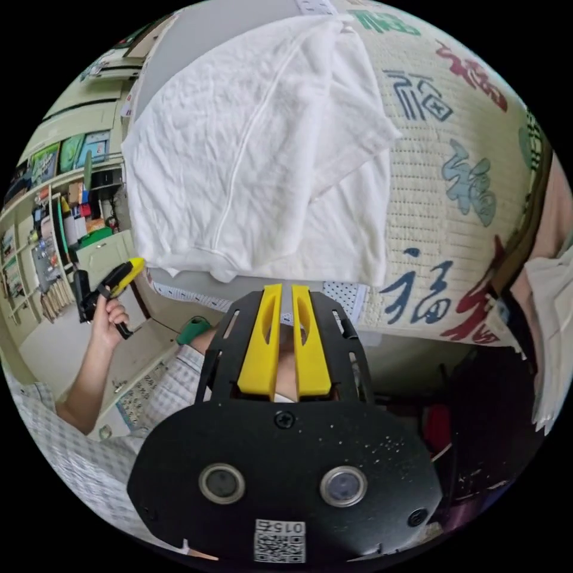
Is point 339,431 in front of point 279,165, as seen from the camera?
Yep.
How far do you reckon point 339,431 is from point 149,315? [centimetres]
Approximately 336.6 centimetres.
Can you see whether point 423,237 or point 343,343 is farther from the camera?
Point 423,237.
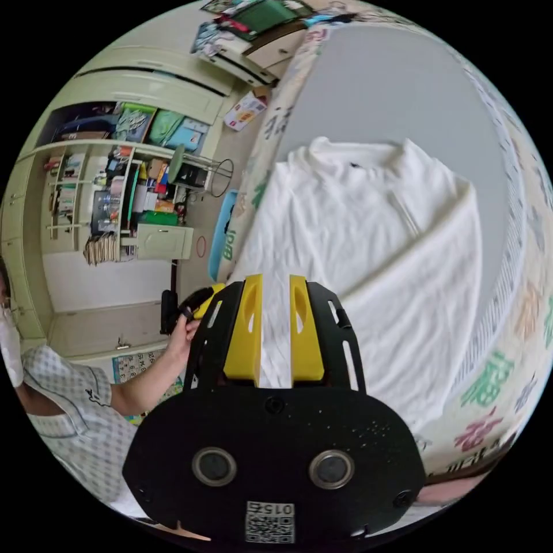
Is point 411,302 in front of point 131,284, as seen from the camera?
Yep.
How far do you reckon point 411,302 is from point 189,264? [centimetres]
Approximately 246.9 centimetres.
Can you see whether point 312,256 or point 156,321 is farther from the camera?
Point 156,321.
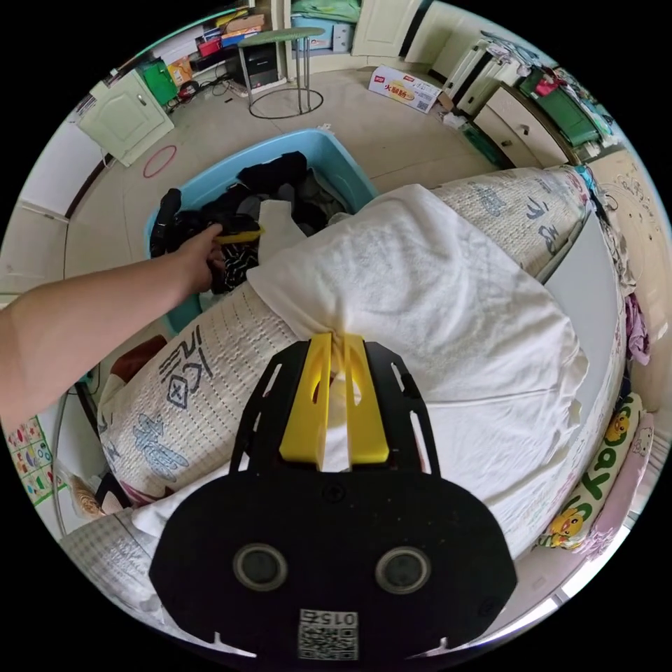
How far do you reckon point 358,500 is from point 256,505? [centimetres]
Approximately 2.8 centimetres.
